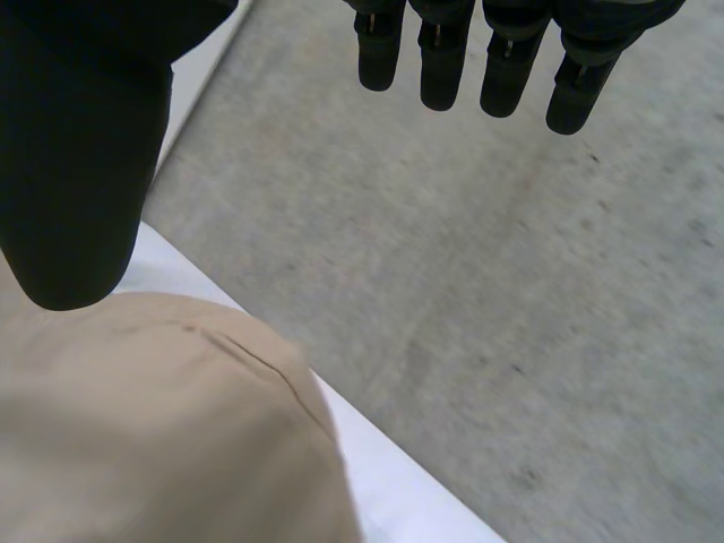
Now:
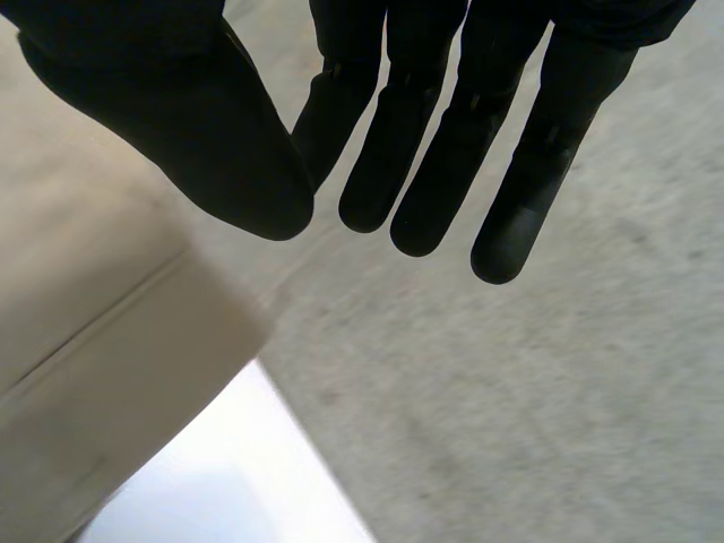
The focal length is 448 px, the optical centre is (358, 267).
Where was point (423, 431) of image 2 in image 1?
[699, 497]
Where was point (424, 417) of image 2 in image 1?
[691, 475]
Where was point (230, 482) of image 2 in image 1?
out of view
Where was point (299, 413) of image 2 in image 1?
[488, 514]
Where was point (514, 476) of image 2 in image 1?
out of view
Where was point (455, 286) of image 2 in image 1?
[663, 276]
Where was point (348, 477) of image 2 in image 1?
out of view
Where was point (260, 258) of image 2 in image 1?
[372, 318]
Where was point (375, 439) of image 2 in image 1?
[621, 527]
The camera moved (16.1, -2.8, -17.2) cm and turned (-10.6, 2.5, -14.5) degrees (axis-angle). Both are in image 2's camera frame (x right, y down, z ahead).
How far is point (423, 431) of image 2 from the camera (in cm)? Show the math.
Same point in image 1: (699, 497)
Lens distortion: small
Corrected for the turn = (699, 497) rotated by (10.6, -2.5, 14.5) degrees = (592, 461)
Disparity in x = 592 - 423 = 169 px
Pixels from centre = 592 - 358 = 234 px
Depth = (focal length * move right - pixels from centre * move ahead) / disparity = (448 * 16.1 - 234 * (-17.2)) / 169 = (7212.8 - (-4024.8)) / 169 = 11237.6 / 169 = 66.5 cm
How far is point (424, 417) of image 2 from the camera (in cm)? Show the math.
Same point in image 1: (691, 475)
Lens distortion: small
Corrected for the turn = (691, 475) rotated by (10.6, -2.5, 14.5) degrees = (592, 443)
Disparity in x = 592 - 424 = 168 px
Pixels from centre = 592 - 358 = 234 px
Depth = (focal length * move right - pixels from centre * move ahead) / disparity = (448 * 16.1 - 234 * (-17.2)) / 168 = (7212.8 - (-4024.8)) / 168 = 11237.6 / 168 = 66.9 cm
